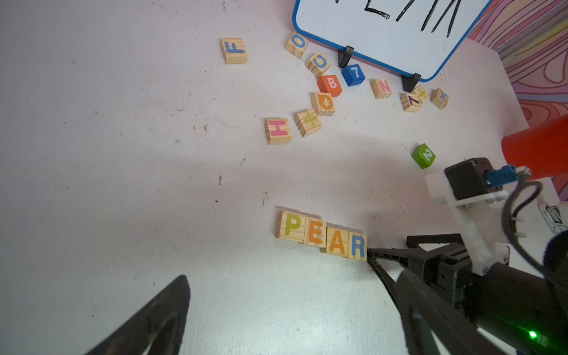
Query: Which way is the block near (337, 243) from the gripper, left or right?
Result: The lateral correction needed for the block near (337, 243) is to the right.
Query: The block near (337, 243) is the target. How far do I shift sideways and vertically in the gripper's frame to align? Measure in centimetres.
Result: To center the block near (337, 243) on the tool axis, the gripper moves 6.5 centimetres right and 9.0 centimetres down.
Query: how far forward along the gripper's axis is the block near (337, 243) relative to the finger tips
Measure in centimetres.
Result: Only counting the approach direction, the block near (337, 243) is forward of the fingertip plane by 11.7 centimetres.
